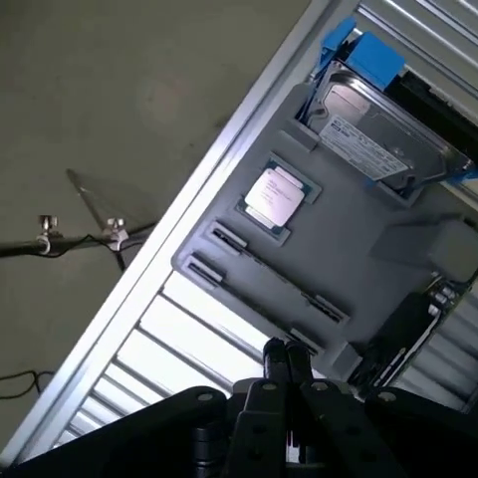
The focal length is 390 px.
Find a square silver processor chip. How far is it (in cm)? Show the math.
Pixel: (276, 194)
Edge pixels: (255, 184), (294, 211)
Size in the image = √((294 − 255)² + (211 − 184)²) = 47 px
Real size ≈ 4.2 cm
Distance = focal length × real size ÷ size in the image = 390 × 4.2 ÷ 47 = 34.9 cm
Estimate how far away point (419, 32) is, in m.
0.366
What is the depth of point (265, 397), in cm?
10.3
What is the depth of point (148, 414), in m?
0.094
